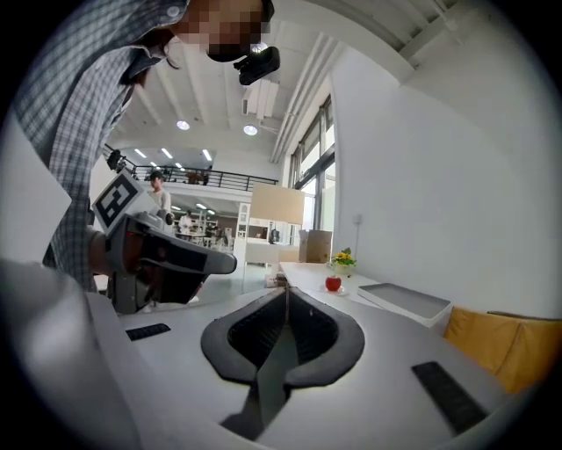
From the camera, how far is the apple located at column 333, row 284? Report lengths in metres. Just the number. 0.590
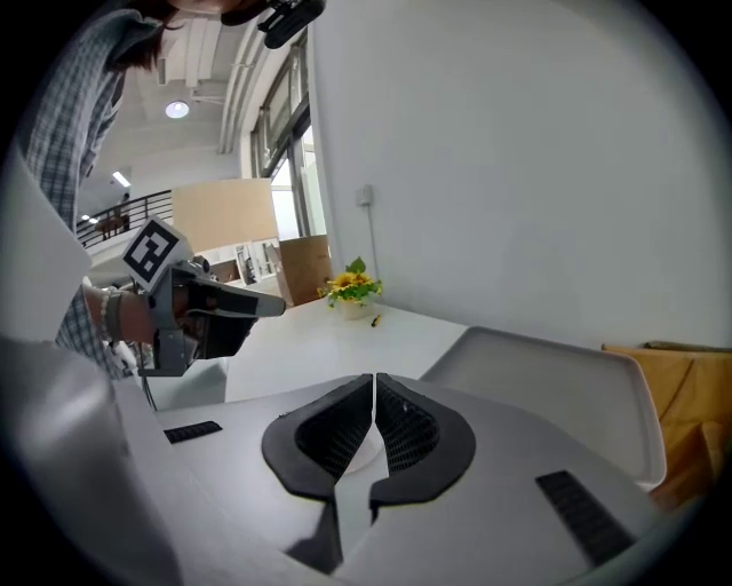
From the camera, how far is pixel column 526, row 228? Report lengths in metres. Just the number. 0.371
